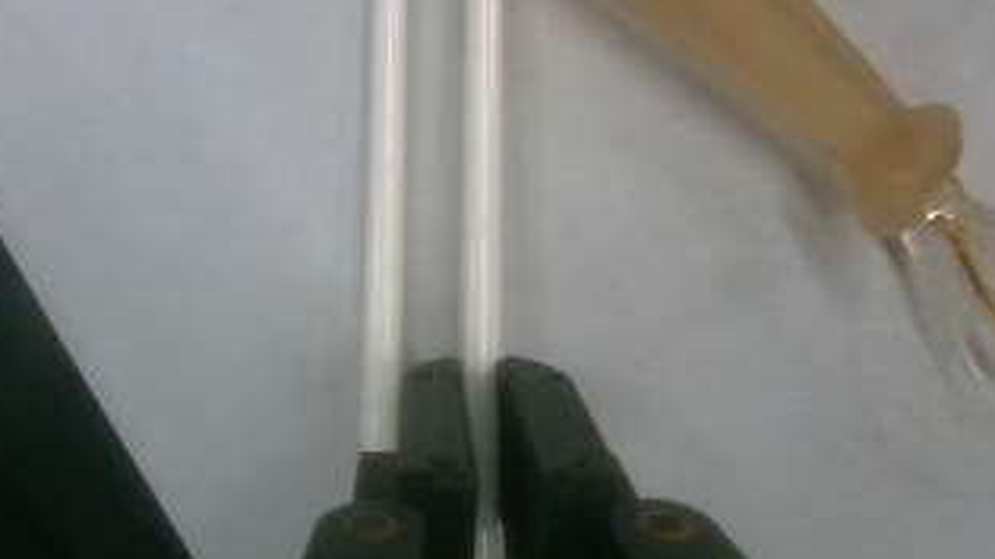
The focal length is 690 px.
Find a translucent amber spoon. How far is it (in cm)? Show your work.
Position in the image: (756, 30)
Opposite edges: (846, 191), (929, 104)
Apparent span = sqrt((929 - 846)^2 + (191 - 104)^2) = 120 px
Physical span: about 2.0 cm
Distance = focal length * physical span / apparent span = 690 * 2.0 / 120 = 11.5 cm
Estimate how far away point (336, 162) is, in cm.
11.6
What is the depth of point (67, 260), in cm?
11.8
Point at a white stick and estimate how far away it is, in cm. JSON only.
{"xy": [383, 191], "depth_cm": 11.5}
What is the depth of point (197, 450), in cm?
12.0
